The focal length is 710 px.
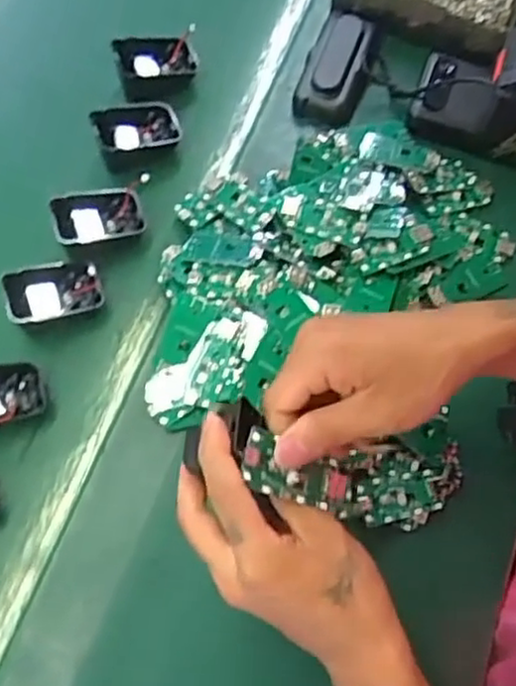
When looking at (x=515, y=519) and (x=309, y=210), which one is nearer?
(x=515, y=519)

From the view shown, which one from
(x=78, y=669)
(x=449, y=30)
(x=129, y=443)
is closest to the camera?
(x=78, y=669)

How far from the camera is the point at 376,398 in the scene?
0.360 meters

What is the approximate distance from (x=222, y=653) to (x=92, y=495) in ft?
0.472

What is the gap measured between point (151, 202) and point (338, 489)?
0.302m

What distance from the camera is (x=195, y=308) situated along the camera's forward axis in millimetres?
528

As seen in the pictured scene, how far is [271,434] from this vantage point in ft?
1.222

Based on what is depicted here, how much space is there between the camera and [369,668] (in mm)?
356

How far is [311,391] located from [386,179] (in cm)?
27.3

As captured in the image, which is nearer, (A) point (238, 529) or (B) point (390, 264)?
(A) point (238, 529)

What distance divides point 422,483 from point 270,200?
0.248m

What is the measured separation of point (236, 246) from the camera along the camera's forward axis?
1.827 feet

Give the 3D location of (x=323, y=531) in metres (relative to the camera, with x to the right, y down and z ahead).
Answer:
(0.035, 0.102, 0.375)

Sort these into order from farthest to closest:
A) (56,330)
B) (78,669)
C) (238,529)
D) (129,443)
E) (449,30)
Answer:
(449,30) → (56,330) → (129,443) → (78,669) → (238,529)

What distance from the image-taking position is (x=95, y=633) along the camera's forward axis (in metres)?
0.467

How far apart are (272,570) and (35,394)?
259mm

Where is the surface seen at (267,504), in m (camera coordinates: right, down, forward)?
(0.005, 0.086, 0.373)

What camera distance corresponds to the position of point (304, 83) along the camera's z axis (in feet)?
1.976

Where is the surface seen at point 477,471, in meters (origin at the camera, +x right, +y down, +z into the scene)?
(0.159, 0.093, 0.508)

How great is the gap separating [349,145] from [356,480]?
11.18 inches

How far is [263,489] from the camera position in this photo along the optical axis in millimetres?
366

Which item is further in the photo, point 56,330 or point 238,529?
point 56,330

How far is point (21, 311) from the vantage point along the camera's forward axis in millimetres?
539
